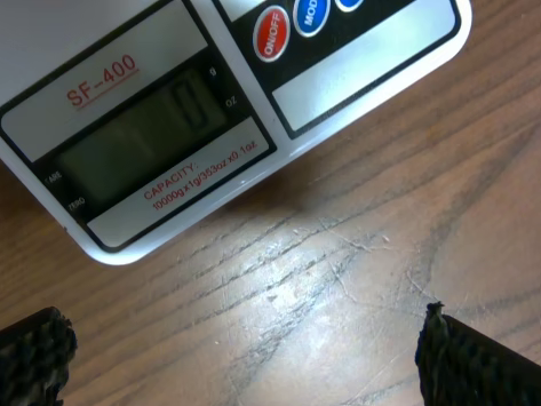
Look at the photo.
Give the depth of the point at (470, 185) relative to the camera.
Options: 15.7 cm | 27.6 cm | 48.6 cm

15.7 cm

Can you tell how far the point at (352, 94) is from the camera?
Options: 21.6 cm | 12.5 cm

12.5 cm

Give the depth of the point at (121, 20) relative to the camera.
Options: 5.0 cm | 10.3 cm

10.3 cm

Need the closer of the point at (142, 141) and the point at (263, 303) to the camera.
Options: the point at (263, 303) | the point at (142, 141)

the point at (142, 141)

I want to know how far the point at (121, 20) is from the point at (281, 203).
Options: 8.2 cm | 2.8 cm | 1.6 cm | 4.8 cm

8.2 cm

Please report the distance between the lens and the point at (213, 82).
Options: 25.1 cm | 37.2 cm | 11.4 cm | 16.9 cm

11.4 cm

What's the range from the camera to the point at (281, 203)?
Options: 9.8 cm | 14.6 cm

14.6 cm

